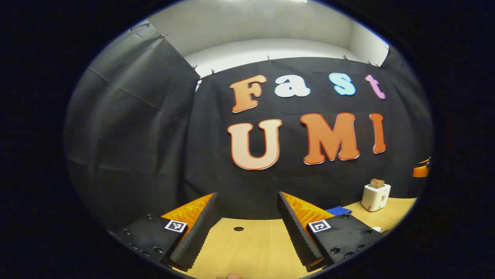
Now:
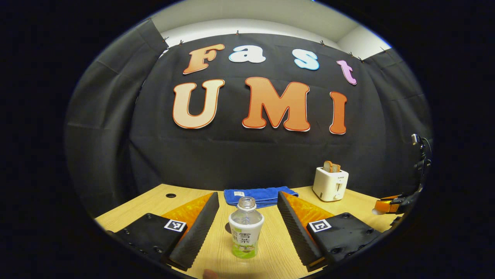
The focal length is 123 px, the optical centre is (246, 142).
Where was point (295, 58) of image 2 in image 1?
[334, 84]
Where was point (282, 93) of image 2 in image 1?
[334, 126]
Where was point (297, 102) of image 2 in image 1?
[347, 132]
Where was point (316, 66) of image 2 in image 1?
[353, 90]
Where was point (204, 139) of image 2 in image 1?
[269, 178]
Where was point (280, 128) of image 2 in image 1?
[336, 160]
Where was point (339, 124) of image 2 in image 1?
[380, 143]
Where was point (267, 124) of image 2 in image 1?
[325, 158]
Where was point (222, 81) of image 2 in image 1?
[279, 121]
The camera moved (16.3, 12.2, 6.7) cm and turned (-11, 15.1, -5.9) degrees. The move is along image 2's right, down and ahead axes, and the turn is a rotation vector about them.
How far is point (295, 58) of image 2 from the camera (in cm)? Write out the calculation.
Same point in image 1: (334, 84)
Lens distortion: too large to triangulate
Depth by eye ≈ 64.1 cm
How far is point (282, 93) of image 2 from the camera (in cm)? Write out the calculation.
Same point in image 1: (334, 126)
Lens distortion: too large to triangulate
Depth by eye ≈ 64.8 cm
